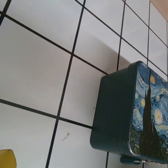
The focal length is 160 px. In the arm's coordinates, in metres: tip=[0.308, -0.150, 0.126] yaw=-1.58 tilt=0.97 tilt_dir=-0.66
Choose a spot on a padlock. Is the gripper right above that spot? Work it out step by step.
Padlock: at (130, 159)
Going straight down, the gripper lands at: (24, 148)
Gap right in the picture ≈ 0.166 m
Gap up in the picture ≈ -0.021 m
Picture right, in the arm's axes = (cos(yaw), sin(yaw)) = (cos(-1.58), sin(-1.58)) = (-0.009, -1.000)
Picture up, in the arm's axes = (-sin(yaw), cos(yaw)) = (1.000, -0.009)
Move = gap right × picture right + gap up × picture up = 0.166 × (-0.009, -1.000) + (-0.021) × (1.000, -0.009) = (-0.022, -0.166) m
Target = tip + move = (0.308, -0.150) + (-0.022, -0.166) = (0.286, -0.316) m
Length of the move = √((-0.022)² + (-0.166)²) = 0.167 m
Lined up (within 0.02 m)? 0.167 ≥ 0.02, so no
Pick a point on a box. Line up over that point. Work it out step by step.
Box: at (126, 114)
Going straight down, the gripper lands at: (24, 148)
Gap right in the picture ≈ 0.094 m
Gap up in the picture ≈ 0.041 m
Picture right, in the arm's axes = (cos(yaw), sin(yaw)) = (cos(-1.58), sin(-1.58)) = (-0.009, -1.000)
Picture up, in the arm's axes = (-sin(yaw), cos(yaw)) = (1.000, -0.009)
Move = gap right × picture right + gap up × picture up = 0.094 × (-0.009, -1.000) + 0.041 × (1.000, -0.009) = (0.040, -0.094) m
Target = tip + move = (0.308, -0.150) + (0.040, -0.094) = (0.348, -0.244) m
Length of the move = √(0.040² + (-0.094)²) = 0.102 m
Lined up already (within 0.02 m)? 0.102 ≥ 0.02, so no
